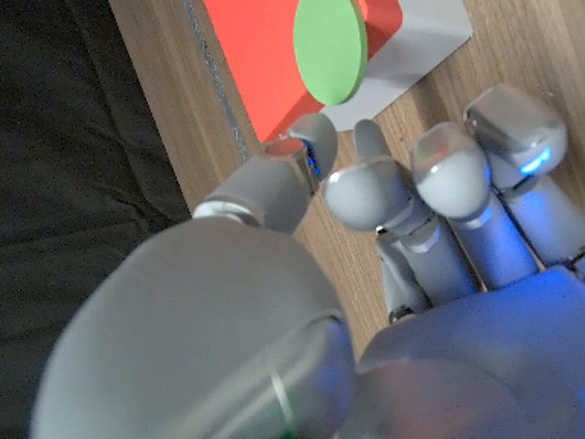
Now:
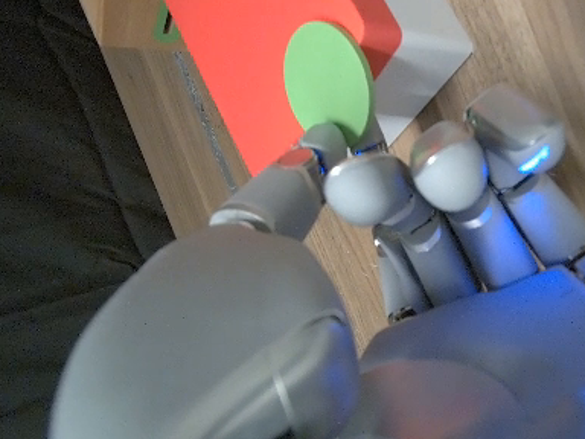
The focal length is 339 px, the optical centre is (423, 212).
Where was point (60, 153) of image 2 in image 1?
[63, 89]
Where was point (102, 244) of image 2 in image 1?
[107, 183]
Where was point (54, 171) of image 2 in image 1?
[58, 107]
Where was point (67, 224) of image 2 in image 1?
[72, 161]
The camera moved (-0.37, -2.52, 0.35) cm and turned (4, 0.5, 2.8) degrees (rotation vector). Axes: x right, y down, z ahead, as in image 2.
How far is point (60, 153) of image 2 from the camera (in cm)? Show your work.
Match in image 1: (63, 89)
Lens distortion: small, but non-square pixels can throw off triangulation
Estimated depth ≈ 50.7 cm
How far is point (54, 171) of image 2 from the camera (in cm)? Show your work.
Match in image 1: (58, 107)
Lens distortion: small, but non-square pixels can throw off triangulation
Estimated depth ≈ 49.7 cm
